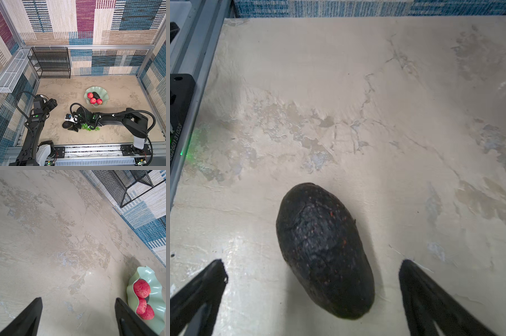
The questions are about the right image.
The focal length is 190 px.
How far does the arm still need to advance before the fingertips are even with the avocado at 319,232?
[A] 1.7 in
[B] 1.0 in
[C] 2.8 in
[B] 1.0 in
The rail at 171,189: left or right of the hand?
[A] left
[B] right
[A] left
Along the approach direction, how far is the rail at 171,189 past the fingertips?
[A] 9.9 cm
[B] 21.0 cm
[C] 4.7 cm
[A] 9.9 cm
